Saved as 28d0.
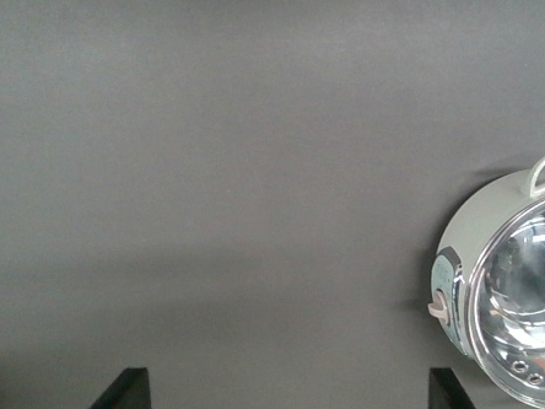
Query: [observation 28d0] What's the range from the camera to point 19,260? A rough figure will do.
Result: approximately 0.63 m
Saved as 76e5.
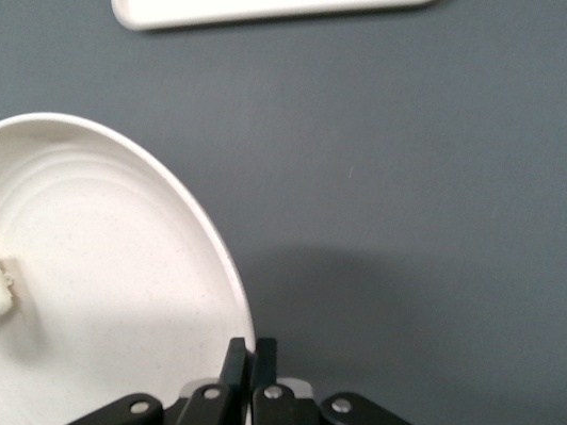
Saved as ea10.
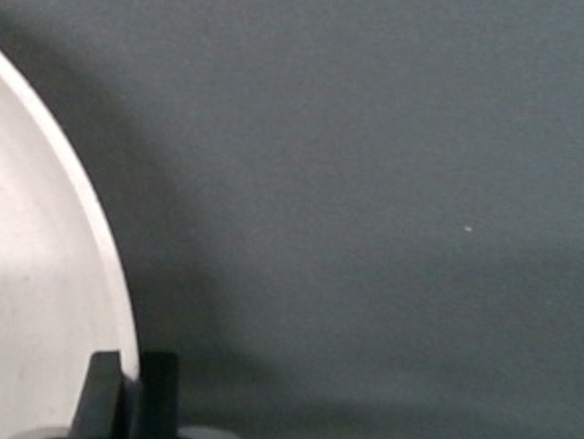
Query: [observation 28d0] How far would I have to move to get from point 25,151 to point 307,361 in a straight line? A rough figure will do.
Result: approximately 0.44 m
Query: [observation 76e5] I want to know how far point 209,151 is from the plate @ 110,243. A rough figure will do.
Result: approximately 0.20 m
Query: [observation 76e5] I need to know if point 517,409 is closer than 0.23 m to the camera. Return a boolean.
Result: false
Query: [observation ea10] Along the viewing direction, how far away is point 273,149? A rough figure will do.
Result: approximately 0.17 m
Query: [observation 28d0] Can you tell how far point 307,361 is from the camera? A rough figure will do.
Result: approximately 0.63 m
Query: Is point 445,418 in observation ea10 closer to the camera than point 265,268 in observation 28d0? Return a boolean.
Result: true
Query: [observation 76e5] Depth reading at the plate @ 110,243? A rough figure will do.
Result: approximately 0.17 m
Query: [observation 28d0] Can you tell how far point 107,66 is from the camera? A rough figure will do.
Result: approximately 0.57 m
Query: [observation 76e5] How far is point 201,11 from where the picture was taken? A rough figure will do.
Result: approximately 0.36 m
